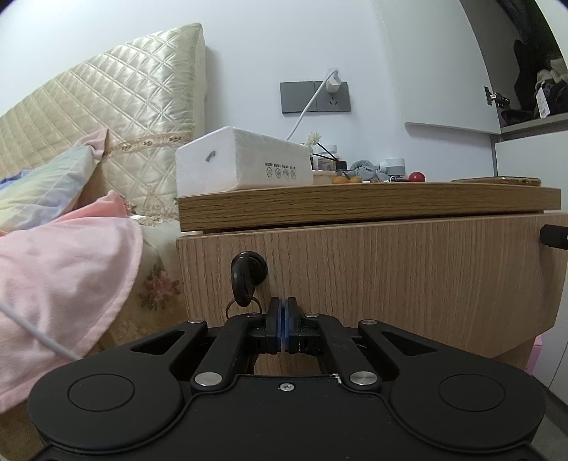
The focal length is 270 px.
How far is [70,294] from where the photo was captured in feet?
0.451

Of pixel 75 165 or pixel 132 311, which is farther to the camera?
pixel 75 165

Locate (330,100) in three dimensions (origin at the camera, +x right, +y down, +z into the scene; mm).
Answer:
(103, -339, 590)

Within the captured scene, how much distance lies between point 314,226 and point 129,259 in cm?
18.8

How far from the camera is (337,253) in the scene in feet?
0.542

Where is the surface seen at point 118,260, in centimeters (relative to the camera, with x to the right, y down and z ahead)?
(-16.2, 2.3, 21.4)

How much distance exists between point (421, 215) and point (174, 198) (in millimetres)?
452

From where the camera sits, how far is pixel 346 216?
0.178 m

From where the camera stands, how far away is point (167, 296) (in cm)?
29.4

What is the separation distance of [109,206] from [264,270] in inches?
11.07

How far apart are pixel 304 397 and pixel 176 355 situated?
4.0cm

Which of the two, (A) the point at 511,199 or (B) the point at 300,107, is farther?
(B) the point at 300,107

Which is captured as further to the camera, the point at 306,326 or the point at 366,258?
the point at 366,258

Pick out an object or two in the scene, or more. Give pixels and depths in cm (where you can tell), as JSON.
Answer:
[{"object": "quilted headboard", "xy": [117, 117], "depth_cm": 45.0}, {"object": "white tissue pack", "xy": [241, 160], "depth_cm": 21.0}, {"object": "grey cloth", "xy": [362, 168], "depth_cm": 54.9}, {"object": "pink blanket", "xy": [64, 270], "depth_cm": 14.8}, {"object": "red ball", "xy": [417, 176]}, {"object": "black key", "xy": [245, 280]}]

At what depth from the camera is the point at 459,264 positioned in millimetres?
168

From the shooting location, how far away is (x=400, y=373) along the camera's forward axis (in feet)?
0.193

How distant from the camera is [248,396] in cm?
5.4

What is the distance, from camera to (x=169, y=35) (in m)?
0.460
